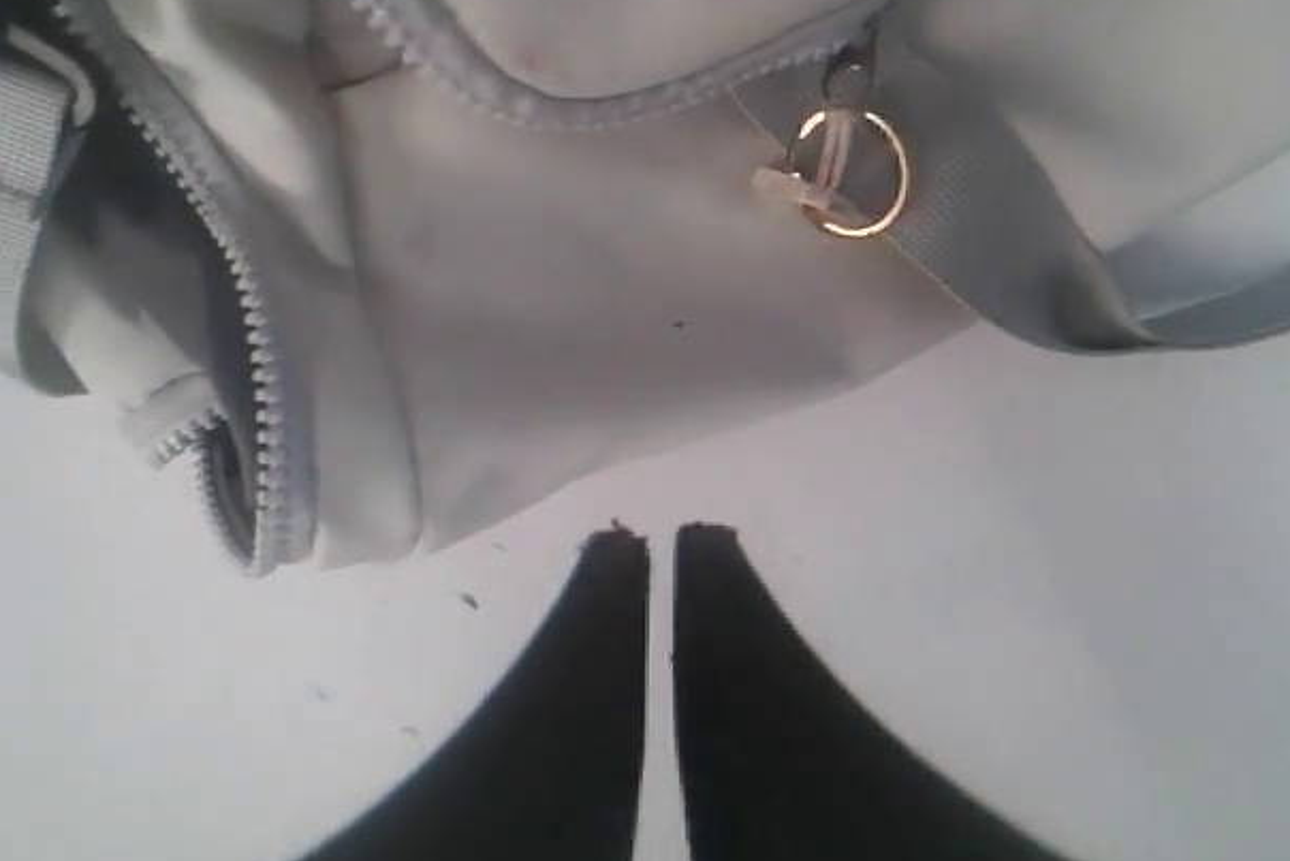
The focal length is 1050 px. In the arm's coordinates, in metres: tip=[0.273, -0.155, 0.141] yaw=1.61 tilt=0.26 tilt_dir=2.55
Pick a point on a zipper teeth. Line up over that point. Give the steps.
Zipper teeth: pixel (186, 169)
Spot straight below the gripper: (568, 381)
Offset right in the picture ≈ -0.072 m
Offset up in the picture ≈ 0.047 m
Picture right, in the arm's axes = (cos(yaw), sin(yaw)) = (cos(1.61), sin(1.61)) = (-0.039, 0.999)
Picture up, in the arm's axes = (-sin(yaw), cos(yaw)) = (-0.999, -0.039)
Move = offset right × picture right + offset up × picture up = -0.072 × (-0.039, 0.999) + 0.047 × (-0.999, -0.039) = (-0.044, -0.074) m
Target = tip + move = (0.273, -0.155) + (-0.044, -0.074) = (0.229, -0.229) m
Length of the move = √((-0.044)² + (-0.074)²) = 0.086 m
Already lined up (within 0.02 m)? 0.086 ≥ 0.02, so no
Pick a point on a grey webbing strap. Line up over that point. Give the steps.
Grey webbing strap: pixel (989, 227)
Spot straight below the gripper: (568, 381)
Offset right in the picture ≈ 0.097 m
Offset up in the picture ≈ 0.033 m
Picture right, in the arm's axes = (cos(yaw), sin(yaw)) = (cos(1.61), sin(1.61)) = (-0.039, 0.999)
Picture up, in the arm's axes = (-sin(yaw), cos(yaw)) = (-0.999, -0.039)
Move = offset right × picture right + offset up × picture up = 0.097 × (-0.039, 0.999) + 0.033 × (-0.999, -0.039) = (-0.037, 0.096) m
Target = tip + move = (0.273, -0.155) + (-0.037, 0.096) = (0.236, -0.059) m
Length of the move = √((-0.037)² + 0.096²) = 0.103 m
Already lined up (within 0.02 m)? 0.103 ≥ 0.02, so no
